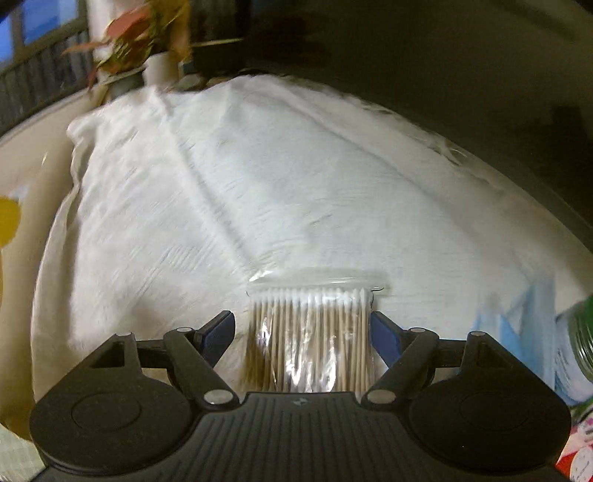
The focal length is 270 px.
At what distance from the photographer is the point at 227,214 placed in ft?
0.807

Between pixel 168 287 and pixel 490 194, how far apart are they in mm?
319

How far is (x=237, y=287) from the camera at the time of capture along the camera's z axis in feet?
0.660

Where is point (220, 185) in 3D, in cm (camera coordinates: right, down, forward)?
(-8.2, -6.4, 26.8)

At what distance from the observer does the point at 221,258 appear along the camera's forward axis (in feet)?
0.719

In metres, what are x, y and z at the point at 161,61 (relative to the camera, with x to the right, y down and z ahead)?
(-0.395, -0.524, 0.571)

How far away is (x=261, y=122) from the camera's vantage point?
0.317m

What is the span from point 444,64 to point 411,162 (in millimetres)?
112

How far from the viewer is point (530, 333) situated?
0.513ft

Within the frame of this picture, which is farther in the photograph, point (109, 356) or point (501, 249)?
point (501, 249)

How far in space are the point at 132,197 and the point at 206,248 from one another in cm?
14.7

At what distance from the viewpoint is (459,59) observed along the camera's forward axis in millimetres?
182

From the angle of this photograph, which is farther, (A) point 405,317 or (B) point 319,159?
(B) point 319,159

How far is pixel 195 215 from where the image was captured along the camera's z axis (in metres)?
0.255

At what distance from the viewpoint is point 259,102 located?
0.351 meters

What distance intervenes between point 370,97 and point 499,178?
7.19 inches

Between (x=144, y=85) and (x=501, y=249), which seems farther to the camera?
(x=144, y=85)
